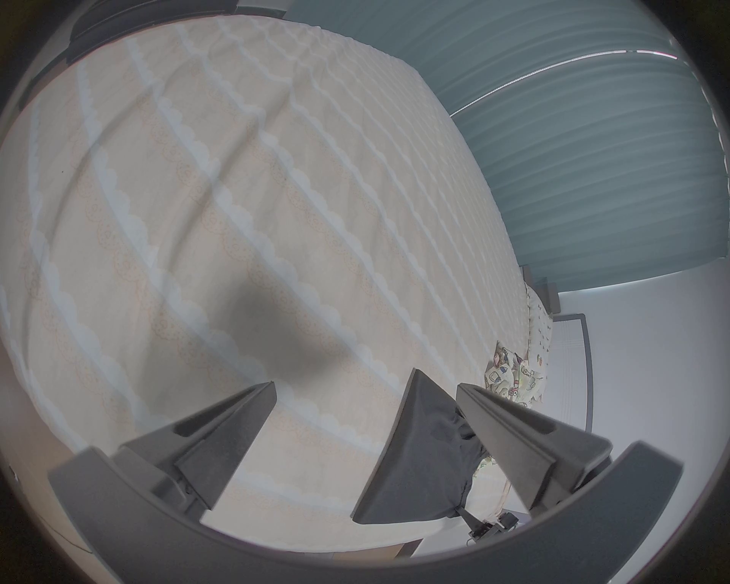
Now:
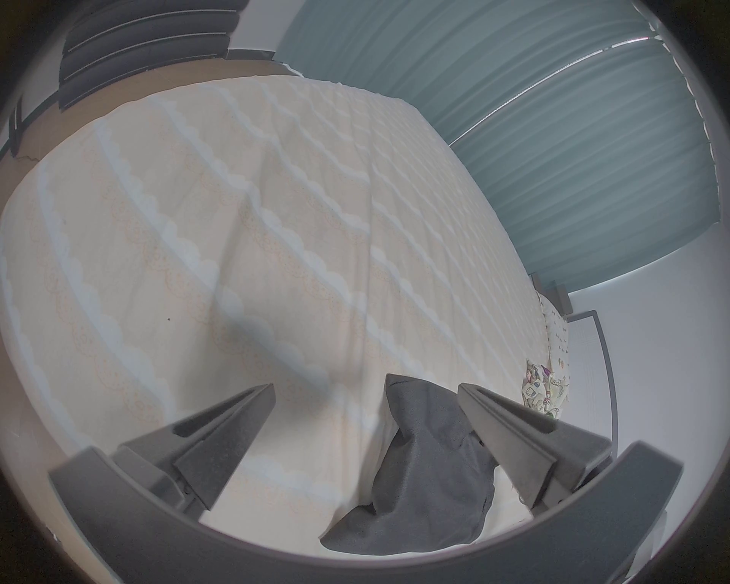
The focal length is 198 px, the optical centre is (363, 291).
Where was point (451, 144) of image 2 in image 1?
[452, 114]
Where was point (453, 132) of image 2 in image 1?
[456, 103]
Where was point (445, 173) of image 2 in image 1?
[425, 123]
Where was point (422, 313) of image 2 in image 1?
[319, 212]
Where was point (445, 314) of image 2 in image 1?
[363, 230]
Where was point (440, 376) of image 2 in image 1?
[330, 299]
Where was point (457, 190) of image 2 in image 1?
[437, 142]
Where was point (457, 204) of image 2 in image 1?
[431, 151]
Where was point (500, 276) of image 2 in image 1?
[476, 241]
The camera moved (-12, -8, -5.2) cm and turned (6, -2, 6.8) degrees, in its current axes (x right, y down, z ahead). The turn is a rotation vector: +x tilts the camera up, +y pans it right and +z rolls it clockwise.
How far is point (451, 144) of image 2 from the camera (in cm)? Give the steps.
In image 1: (452, 114)
Lens distortion: too large to triangulate
Depth by eye ~ 108.5 cm
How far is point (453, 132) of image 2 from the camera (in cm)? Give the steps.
In image 1: (456, 103)
Lens distortion: too large to triangulate
Depth by eye ~ 102.3 cm
